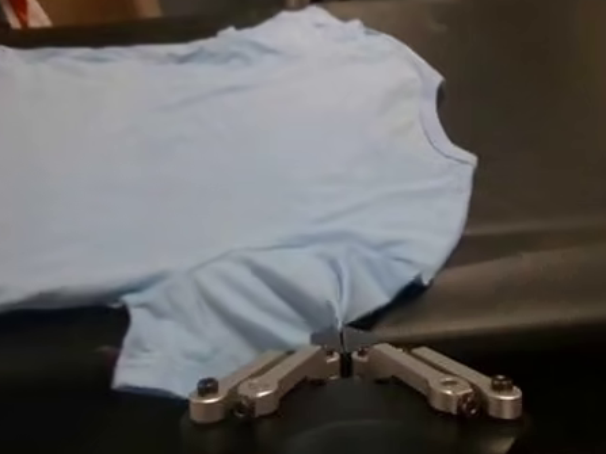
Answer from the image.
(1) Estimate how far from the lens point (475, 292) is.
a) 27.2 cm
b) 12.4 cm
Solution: a)
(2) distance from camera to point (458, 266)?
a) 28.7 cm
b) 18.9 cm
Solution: a)
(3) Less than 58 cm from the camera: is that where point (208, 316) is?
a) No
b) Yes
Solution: b)
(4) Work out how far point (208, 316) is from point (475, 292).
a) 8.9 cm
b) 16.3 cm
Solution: b)
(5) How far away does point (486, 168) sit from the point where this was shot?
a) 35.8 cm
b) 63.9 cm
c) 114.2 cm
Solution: a)
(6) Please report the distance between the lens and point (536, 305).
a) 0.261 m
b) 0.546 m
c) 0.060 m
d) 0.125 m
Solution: a)
